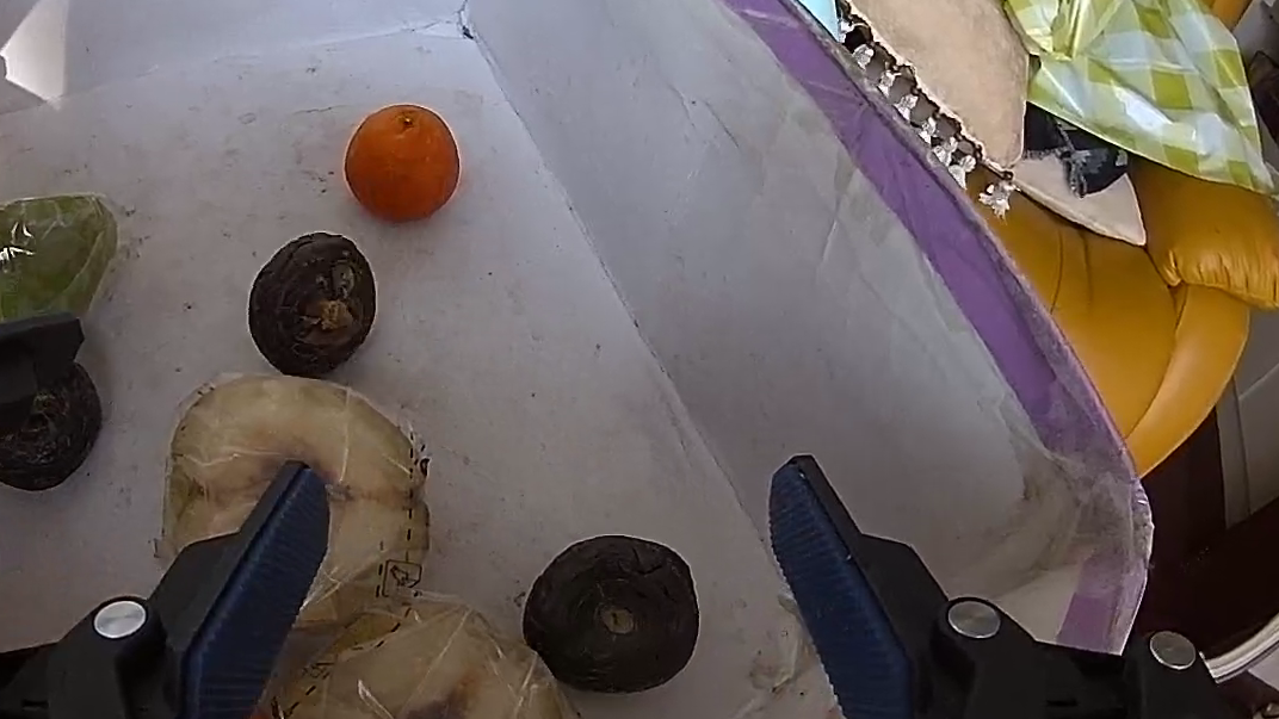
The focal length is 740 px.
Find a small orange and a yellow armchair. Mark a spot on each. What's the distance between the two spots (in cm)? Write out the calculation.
Small orange: pixel (405, 163), depth ≈ 22.2 cm
Yellow armchair: pixel (1154, 320), depth ≈ 62.9 cm
Difference across the image ≈ 73.3 cm
Depth difference = 62.9 - 22.2 = 40.7 cm
Distance = √(difference across the image² + depth difference²) = √(73.3² + 40.7²) = 83.8 cm
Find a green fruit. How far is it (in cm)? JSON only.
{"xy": [34, 255], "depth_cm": 15.3}
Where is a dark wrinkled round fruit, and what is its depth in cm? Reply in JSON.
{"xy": [610, 617], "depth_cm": 15.6}
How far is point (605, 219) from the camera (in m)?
0.244
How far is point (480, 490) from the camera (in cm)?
19.4
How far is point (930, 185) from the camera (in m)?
0.128
